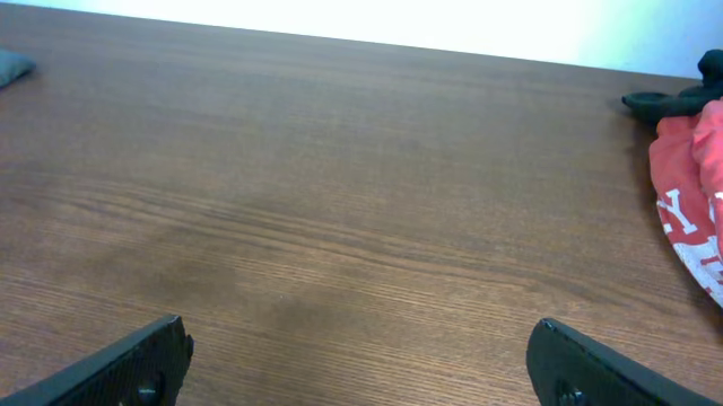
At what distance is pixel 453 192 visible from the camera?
0.335m

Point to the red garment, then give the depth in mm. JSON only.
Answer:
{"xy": [691, 209], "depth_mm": 300}

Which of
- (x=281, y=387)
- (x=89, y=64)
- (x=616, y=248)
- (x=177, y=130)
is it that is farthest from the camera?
(x=89, y=64)

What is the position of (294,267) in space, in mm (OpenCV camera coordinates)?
(-47, 48, 269)

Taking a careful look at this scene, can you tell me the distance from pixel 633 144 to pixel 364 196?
0.314 metres

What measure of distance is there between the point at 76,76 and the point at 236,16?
0.813 ft

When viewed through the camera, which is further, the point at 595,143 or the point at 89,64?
the point at 89,64

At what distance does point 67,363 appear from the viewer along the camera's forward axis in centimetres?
21.5

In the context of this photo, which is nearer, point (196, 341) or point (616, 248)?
point (196, 341)

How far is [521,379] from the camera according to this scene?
21.9 centimetres

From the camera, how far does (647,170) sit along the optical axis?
37.0 cm

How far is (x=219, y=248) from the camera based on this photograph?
0.279 meters

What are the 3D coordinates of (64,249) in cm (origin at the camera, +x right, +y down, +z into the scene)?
(-22.0, 3.6, 27.2)

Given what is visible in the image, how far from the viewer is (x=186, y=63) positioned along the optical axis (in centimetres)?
49.7

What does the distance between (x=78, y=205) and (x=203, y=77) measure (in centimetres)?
23.6

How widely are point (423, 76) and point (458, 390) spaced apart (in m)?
0.402

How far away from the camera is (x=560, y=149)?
15.34 inches

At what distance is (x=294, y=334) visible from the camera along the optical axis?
0.233 metres
